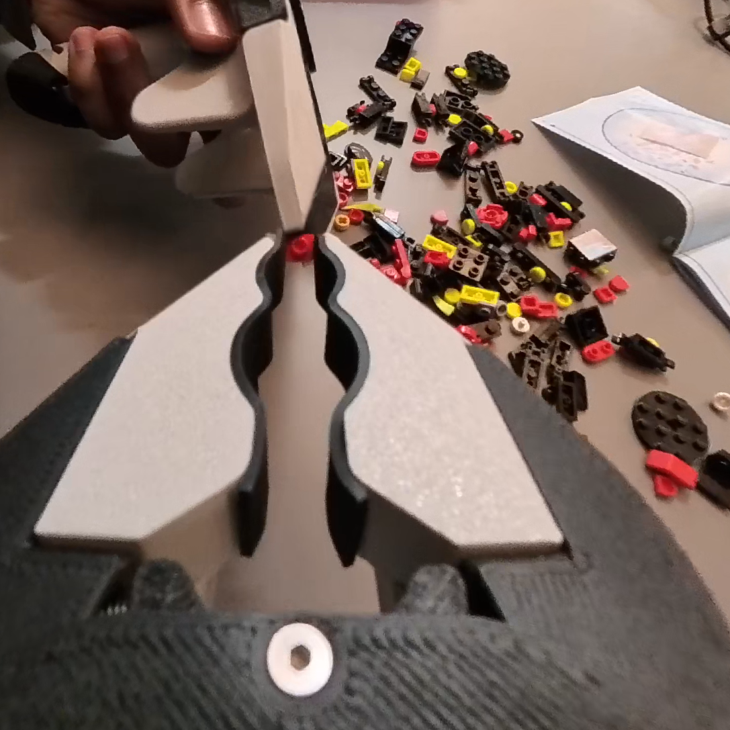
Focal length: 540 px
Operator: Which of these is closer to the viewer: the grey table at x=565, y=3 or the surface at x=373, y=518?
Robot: the surface at x=373, y=518
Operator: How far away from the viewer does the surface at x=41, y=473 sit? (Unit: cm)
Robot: 7.0 centimetres
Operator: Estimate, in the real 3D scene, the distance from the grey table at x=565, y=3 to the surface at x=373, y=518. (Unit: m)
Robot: 0.476 metres
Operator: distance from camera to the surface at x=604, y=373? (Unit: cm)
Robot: 26.5 centimetres
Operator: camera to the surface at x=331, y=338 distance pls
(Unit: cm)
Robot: 11.0 centimetres
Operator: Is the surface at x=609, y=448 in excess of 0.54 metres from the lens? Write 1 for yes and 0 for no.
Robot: 0
